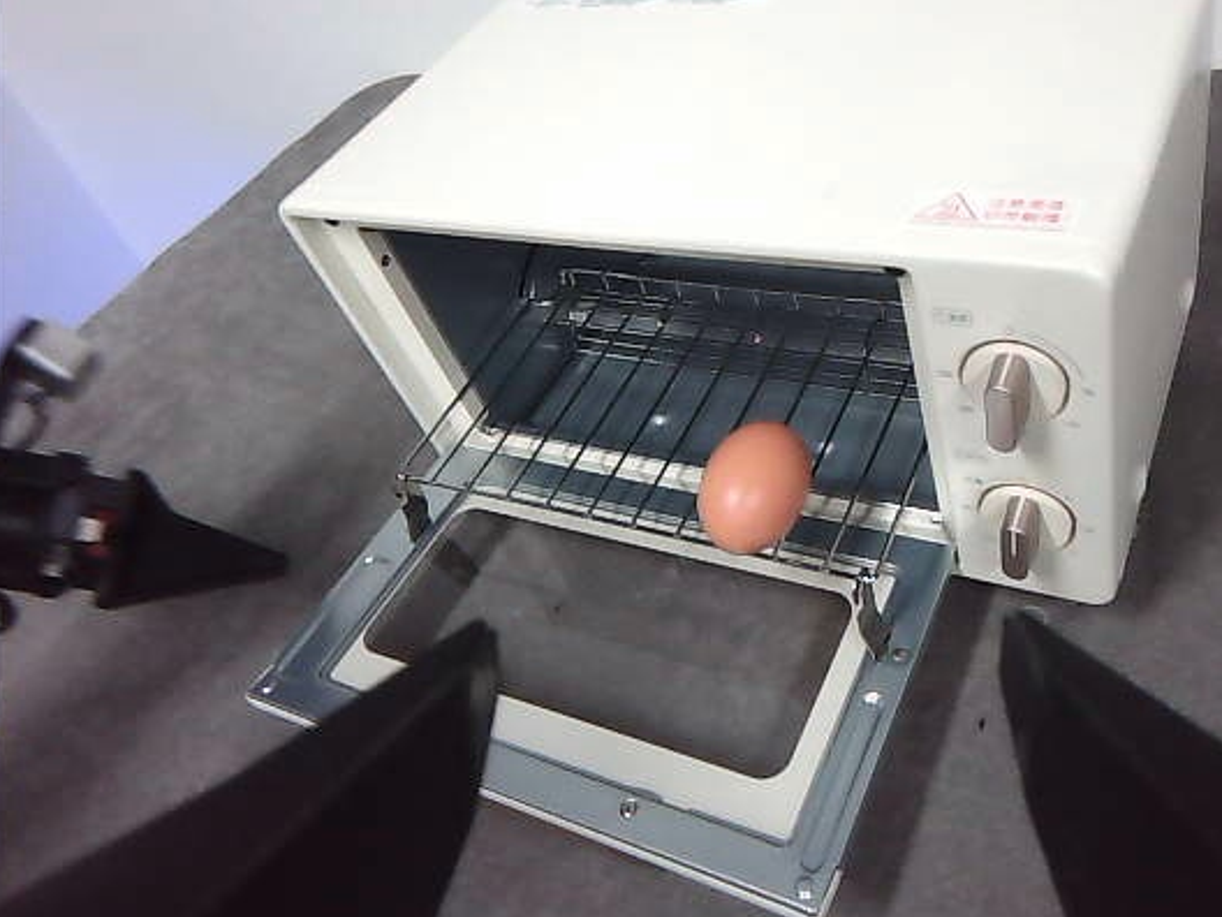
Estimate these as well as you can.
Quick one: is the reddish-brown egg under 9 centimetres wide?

yep

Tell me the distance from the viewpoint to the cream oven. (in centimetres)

40.5 centimetres

